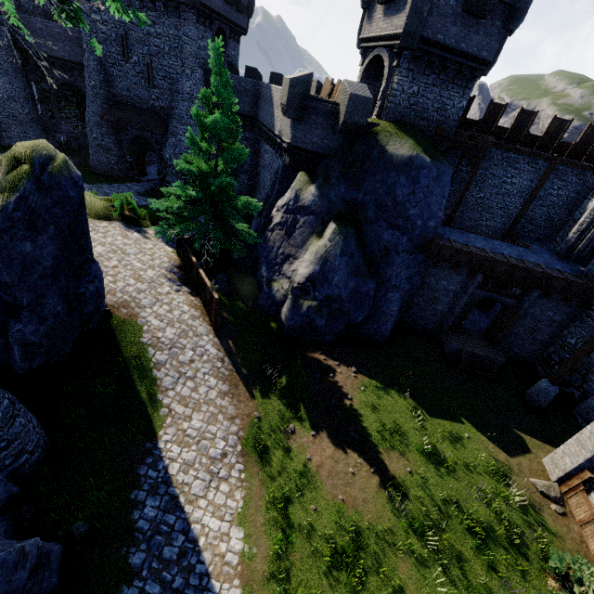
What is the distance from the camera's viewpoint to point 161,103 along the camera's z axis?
85.3 ft

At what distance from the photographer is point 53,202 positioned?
6.60 metres

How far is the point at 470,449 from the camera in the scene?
12734mm

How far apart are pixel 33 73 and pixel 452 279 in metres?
44.0

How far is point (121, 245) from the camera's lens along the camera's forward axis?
52.3ft

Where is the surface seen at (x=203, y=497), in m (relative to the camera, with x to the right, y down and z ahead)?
(-2.99, 6.41, 9.52)

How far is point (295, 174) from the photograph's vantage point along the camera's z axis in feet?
60.7

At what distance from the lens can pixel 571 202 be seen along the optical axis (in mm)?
19641

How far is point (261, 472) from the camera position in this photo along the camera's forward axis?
10.5 meters

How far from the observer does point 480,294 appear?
17047mm

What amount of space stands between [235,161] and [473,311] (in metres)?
18.5

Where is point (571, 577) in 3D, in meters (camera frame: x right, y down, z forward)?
(8.68, 8.88, 9.40)

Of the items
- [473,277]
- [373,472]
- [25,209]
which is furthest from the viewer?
[473,277]

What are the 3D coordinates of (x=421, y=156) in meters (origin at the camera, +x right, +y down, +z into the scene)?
(6.36, -7.17, 15.14)

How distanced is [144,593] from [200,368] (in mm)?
6728

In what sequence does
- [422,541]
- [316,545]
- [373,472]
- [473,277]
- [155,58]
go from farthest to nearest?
[155,58], [473,277], [373,472], [422,541], [316,545]

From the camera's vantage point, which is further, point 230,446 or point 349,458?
point 349,458

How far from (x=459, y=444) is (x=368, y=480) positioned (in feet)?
15.8

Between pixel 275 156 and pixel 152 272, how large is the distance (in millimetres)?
12680

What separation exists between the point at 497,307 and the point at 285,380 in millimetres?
17866

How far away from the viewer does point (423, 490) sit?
10969mm

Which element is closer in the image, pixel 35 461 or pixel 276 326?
pixel 35 461

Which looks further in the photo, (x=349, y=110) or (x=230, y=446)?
(x=349, y=110)
